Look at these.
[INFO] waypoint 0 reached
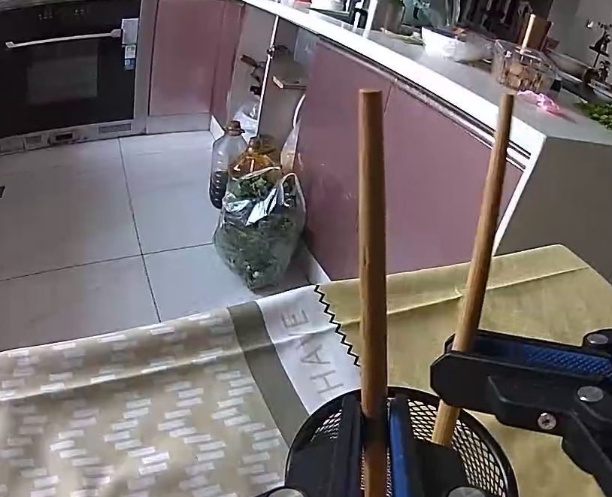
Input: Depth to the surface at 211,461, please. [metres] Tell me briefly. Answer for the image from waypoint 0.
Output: Roughly 0.24 m.
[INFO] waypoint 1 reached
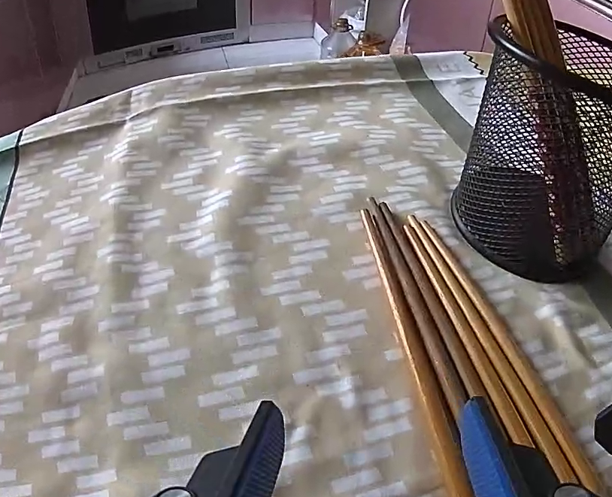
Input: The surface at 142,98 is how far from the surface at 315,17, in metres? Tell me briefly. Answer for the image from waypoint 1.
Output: Around 2.31 m.
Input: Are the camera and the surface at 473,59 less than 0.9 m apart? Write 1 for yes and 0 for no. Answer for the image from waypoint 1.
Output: 1
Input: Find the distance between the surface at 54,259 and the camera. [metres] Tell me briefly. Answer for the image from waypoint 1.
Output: 0.20 m from the camera.
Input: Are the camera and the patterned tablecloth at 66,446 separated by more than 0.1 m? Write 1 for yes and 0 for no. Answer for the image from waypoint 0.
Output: 1
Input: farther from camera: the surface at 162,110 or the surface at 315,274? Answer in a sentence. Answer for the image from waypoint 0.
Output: My answer is the surface at 162,110.
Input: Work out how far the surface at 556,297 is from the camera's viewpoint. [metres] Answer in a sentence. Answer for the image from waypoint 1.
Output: The camera is 0.18 m from the surface at 556,297.
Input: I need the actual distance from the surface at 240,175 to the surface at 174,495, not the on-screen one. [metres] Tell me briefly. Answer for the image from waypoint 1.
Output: Roughly 0.18 m in a straight line.
